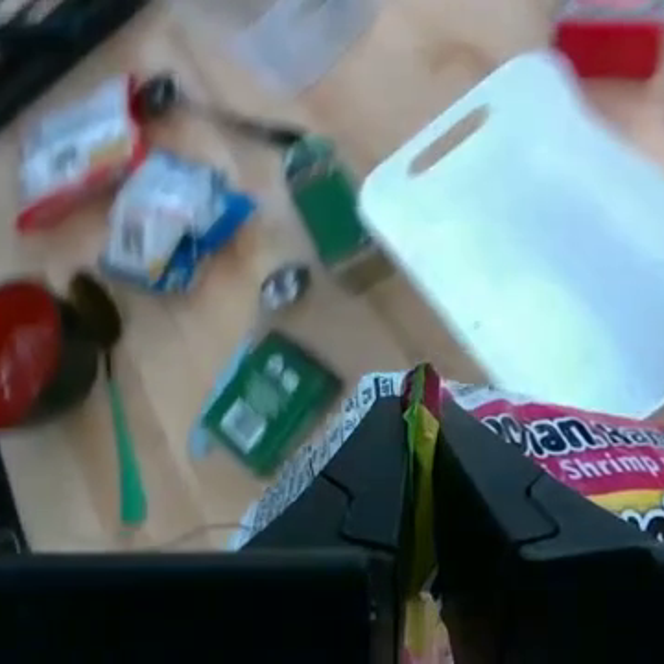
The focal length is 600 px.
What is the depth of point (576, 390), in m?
0.348
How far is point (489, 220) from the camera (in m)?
0.397
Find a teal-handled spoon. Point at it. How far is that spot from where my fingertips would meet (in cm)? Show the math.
Where the fingertips would meet: pixel (426, 431), depth ≈ 10.9 cm
Teal-handled spoon: pixel (89, 297), depth ≈ 46.8 cm
Ahead = object depth - fingertip depth = 46.8 - 10.9 = 35.9 cm
Right of the fingertips ≈ -22.8 cm
Down from the fingertips ≈ -4.3 cm
Distance = √(ahead² + right² + down²) = √(35.9² + (-22.8)² + (-4.3)²) = 42.7 cm
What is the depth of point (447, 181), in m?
0.382
